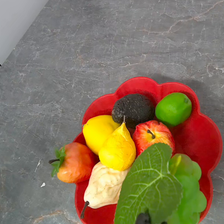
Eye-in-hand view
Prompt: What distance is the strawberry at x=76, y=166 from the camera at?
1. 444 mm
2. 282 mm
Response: 2

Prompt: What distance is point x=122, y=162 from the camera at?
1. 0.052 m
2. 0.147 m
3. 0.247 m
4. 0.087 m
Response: 3

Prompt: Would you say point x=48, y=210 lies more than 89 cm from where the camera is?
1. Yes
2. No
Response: 2

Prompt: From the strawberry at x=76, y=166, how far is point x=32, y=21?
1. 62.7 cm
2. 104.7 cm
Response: 1

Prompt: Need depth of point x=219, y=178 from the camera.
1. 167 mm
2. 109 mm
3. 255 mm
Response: 3

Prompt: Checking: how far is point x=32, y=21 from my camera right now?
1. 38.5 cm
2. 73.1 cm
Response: 2

